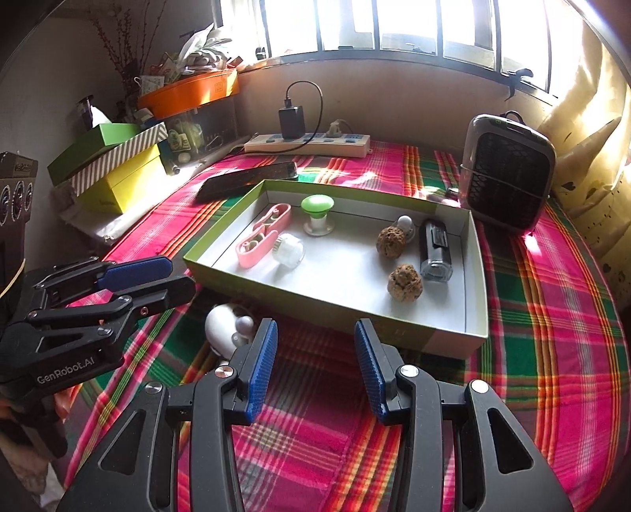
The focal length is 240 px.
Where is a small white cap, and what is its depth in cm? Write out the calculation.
Location: (287, 250)
Edges: (281, 265), (295, 237)
Span in the image = sqrt((295 - 281)**2 + (265 - 237)**2) = 31 px
True span ~ 2.8 cm
Depth = focal length * true span / span in the image = 240 * 2.8 / 31 = 21.7 cm
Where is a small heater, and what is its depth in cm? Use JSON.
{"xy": [508, 177], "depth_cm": 19.0}
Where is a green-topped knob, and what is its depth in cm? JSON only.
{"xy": [317, 214], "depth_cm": 24.0}
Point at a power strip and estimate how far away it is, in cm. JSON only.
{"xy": [308, 143], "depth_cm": 41.7}
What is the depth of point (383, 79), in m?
0.402
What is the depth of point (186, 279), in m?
0.132
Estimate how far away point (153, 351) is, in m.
0.169
